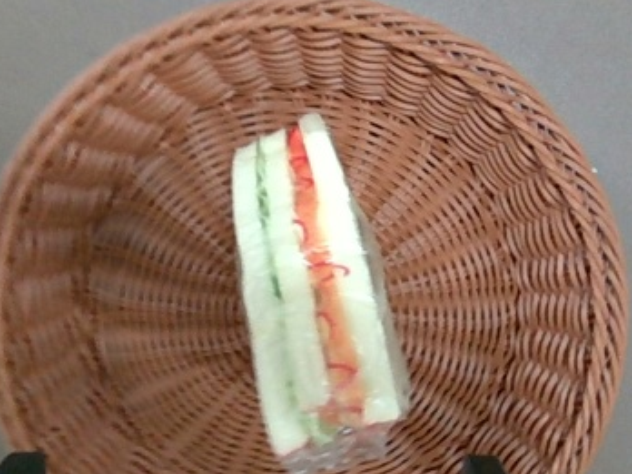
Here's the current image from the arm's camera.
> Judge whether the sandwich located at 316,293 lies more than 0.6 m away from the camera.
No.
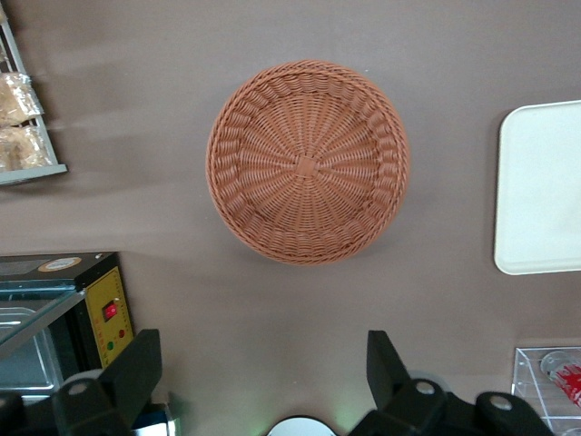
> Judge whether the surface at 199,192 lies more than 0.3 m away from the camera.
Yes.
